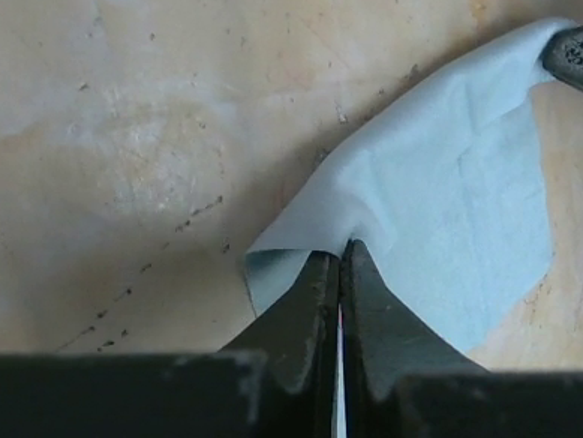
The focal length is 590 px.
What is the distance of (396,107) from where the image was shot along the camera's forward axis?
0.543ft

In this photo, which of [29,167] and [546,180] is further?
[546,180]

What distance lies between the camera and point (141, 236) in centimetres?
13.1

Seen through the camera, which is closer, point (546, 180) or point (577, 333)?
point (546, 180)

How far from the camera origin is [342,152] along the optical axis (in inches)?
6.13

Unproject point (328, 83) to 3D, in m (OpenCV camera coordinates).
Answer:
(0.010, -0.037, 0.155)

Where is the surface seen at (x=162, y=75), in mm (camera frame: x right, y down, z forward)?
(-28, -31, 128)

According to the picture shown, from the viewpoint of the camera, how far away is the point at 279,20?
0.469ft

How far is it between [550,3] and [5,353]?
21.3cm

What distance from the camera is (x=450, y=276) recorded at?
0.20m

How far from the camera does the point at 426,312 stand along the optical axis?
19.0cm

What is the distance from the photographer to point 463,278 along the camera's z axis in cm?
20.1

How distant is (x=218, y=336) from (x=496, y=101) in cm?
11.5

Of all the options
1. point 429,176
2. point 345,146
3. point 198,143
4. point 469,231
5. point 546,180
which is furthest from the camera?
point 546,180

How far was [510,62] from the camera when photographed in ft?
0.59

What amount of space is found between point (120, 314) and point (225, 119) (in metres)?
0.05

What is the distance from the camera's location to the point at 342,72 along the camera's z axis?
0.516ft

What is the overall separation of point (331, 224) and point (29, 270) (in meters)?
0.07

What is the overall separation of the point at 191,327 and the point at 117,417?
109 mm

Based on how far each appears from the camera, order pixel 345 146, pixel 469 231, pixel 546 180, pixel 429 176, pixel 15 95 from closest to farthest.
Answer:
pixel 15 95
pixel 345 146
pixel 429 176
pixel 469 231
pixel 546 180

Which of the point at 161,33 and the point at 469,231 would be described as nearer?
the point at 161,33

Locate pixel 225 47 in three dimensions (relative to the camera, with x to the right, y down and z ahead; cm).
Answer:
(-1.5, -4.0, 13.5)
